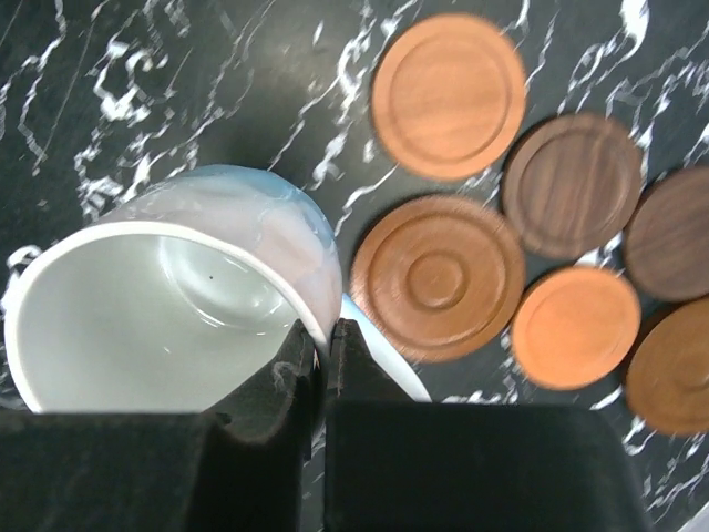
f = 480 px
From point (361, 263), how far is point (413, 75) in cm? Answer in JSON.

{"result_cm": 11}

Tell me the distance between the camera and the white cup at (170, 300). Give it in cm. Answer in JSON.

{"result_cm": 18}

